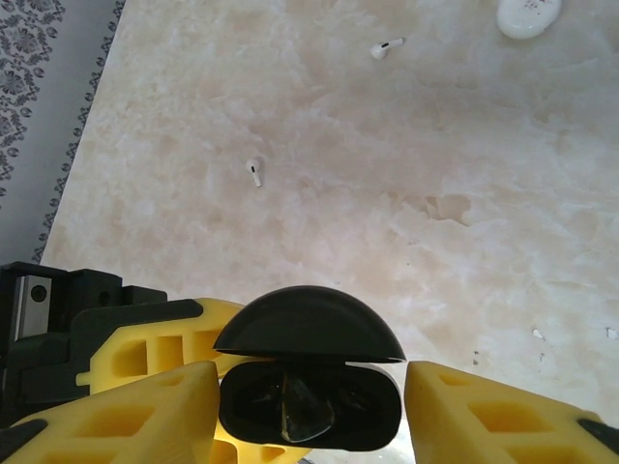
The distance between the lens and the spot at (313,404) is 3.6 in.
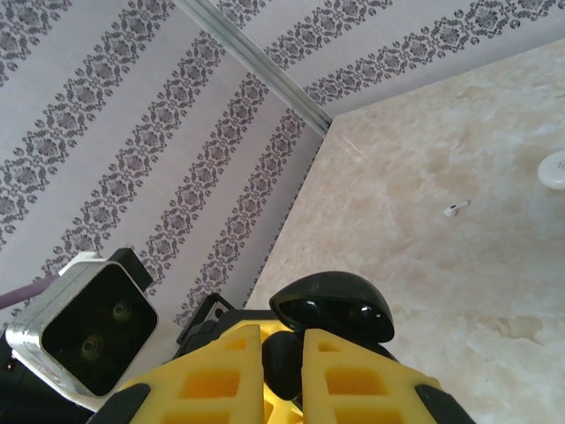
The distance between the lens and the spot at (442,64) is 25.0 in.
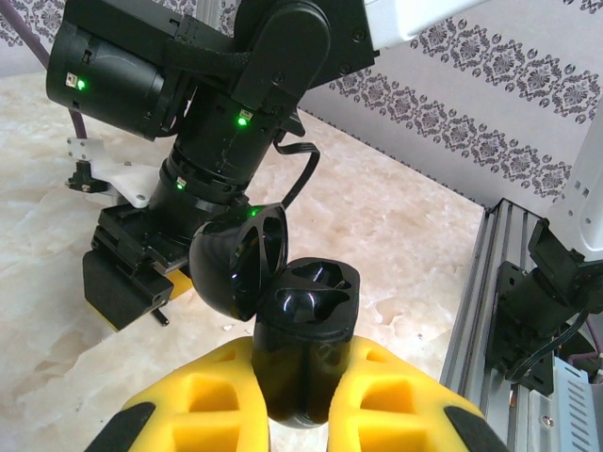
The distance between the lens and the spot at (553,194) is 25.8 in.
